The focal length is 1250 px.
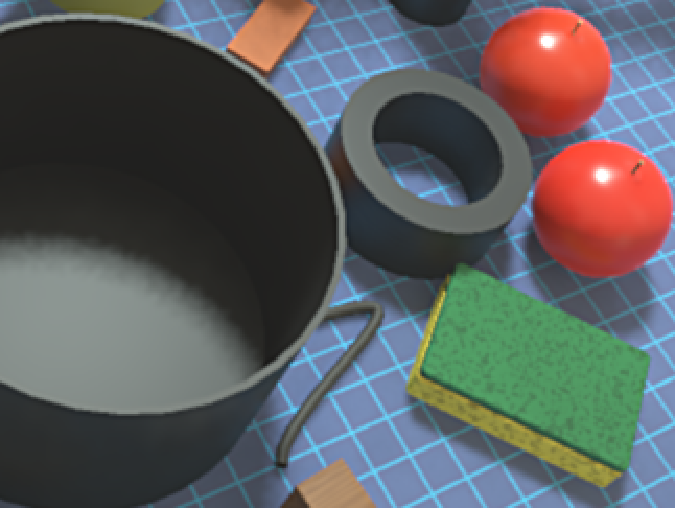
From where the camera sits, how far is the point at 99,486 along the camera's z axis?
0.532 metres

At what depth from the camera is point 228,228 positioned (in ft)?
2.143

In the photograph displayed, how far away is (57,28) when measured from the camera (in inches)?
22.16

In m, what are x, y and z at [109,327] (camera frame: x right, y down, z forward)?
(-0.112, 0.036, 0.611)

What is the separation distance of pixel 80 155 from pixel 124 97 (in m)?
0.054

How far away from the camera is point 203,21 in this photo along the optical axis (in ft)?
2.436

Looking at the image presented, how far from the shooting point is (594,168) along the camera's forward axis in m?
0.683

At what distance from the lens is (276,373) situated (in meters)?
0.506

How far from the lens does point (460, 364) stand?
0.638m

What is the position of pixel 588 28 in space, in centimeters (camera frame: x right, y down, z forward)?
(14.7, -13.3, 73.9)

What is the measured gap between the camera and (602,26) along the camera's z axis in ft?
2.800
